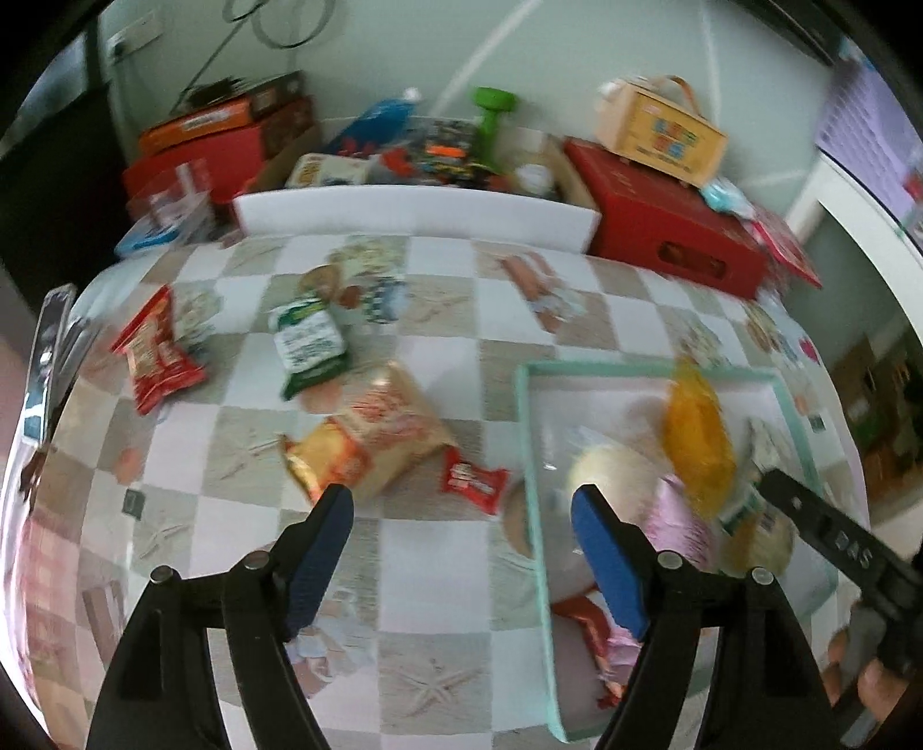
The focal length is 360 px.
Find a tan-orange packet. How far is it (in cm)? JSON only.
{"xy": [375, 439], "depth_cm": 17.4}
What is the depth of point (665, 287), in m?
0.332
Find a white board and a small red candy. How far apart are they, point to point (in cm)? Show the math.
White board: at (416, 217), depth ≈ 33.6 cm
Small red candy: at (471, 479), depth ≈ 19.5 cm
Difference in the image plane ≈ 24.0 cm
Depth difference = 33.6 − 19.5 = 14.1 cm
Straight-line distance = √(difference in the image plane² + depth difference²) = √(24.0² + 14.1²) = 27.8 cm
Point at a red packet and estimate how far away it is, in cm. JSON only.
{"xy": [156, 352], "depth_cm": 17.9}
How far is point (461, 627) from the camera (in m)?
0.165
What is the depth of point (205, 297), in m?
0.257
